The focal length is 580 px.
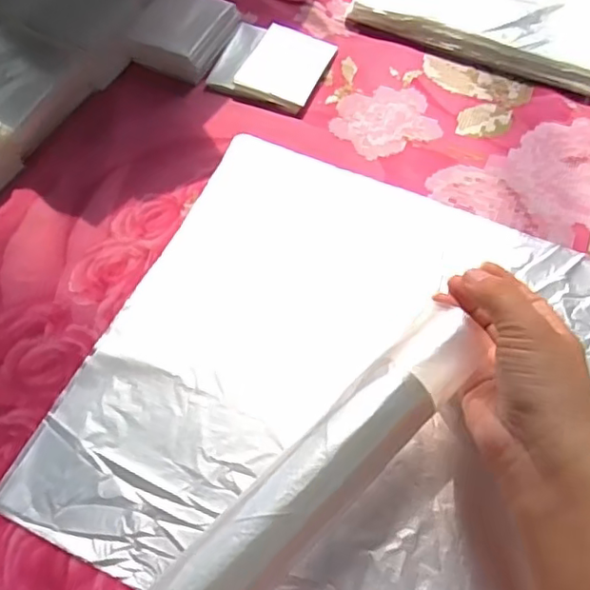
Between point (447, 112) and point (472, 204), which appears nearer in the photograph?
point (472, 204)

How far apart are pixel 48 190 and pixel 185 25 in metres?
0.18

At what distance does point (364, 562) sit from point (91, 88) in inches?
15.58

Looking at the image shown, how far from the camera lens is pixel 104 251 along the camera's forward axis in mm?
401

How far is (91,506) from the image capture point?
0.32 meters

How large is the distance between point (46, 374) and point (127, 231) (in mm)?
113

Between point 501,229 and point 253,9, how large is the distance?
0.30 m

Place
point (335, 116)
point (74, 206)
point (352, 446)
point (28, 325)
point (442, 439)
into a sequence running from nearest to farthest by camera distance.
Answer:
point (352, 446), point (442, 439), point (28, 325), point (74, 206), point (335, 116)

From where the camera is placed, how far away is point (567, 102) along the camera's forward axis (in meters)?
0.47

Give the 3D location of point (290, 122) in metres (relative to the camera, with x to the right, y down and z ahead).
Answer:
(-0.003, -0.137, 0.462)

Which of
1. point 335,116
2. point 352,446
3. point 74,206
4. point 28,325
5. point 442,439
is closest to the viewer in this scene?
point 352,446

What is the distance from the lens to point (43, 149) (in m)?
0.45

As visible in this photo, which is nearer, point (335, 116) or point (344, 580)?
point (344, 580)

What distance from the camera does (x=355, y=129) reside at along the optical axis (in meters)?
0.46

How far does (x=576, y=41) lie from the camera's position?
0.47 m

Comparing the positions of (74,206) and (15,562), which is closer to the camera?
(15,562)

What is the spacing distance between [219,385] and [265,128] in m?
0.21

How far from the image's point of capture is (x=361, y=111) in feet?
1.54

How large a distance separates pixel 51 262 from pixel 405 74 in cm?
32.0

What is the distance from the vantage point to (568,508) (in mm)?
241

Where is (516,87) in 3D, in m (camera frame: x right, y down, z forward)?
(0.183, -0.172, 0.481)

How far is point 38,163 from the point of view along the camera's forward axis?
1.442 ft

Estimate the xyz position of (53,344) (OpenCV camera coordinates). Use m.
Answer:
(-0.154, 0.031, 0.371)
